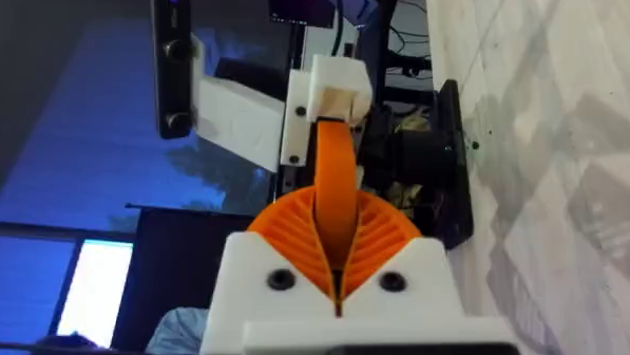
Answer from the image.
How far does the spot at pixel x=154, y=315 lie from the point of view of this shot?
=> 1.76m, roughly.
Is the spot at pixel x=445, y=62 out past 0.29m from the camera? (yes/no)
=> Yes
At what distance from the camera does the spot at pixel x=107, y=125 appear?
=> I'd say 2.47m.
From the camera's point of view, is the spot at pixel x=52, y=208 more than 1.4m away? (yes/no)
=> Yes
